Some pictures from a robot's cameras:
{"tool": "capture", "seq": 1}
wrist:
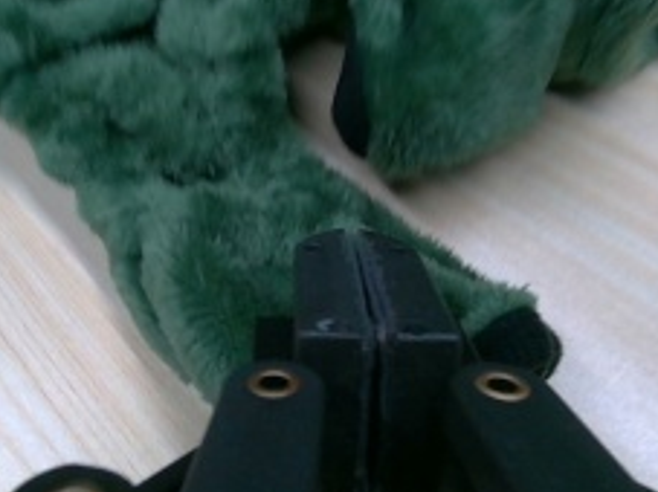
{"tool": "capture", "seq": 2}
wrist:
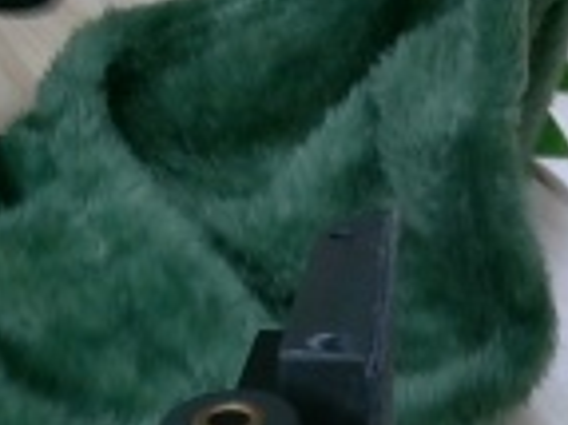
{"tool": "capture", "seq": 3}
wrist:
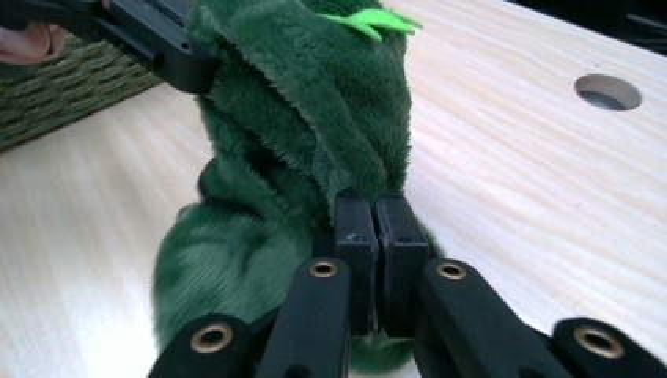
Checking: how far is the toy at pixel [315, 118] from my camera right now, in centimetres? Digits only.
9.4

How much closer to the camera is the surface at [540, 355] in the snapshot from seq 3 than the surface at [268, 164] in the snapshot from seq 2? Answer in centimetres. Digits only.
13.7

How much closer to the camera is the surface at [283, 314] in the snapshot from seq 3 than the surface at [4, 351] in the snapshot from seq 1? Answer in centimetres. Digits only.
8.6

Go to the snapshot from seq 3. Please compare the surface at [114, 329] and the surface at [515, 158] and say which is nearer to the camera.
surface at [114, 329]

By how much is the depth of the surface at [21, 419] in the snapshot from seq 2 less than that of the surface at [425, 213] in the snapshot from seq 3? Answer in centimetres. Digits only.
7.1

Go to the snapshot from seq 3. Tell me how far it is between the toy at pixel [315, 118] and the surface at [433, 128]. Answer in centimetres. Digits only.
20.0

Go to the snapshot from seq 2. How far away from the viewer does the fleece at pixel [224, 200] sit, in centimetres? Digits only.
17.4

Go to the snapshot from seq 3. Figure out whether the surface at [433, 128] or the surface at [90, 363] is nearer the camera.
surface at [90, 363]

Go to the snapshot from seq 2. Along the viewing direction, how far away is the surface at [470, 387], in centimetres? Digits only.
13.0

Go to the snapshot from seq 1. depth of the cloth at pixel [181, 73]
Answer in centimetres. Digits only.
14.3

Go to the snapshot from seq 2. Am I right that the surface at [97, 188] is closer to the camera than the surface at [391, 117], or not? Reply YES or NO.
NO

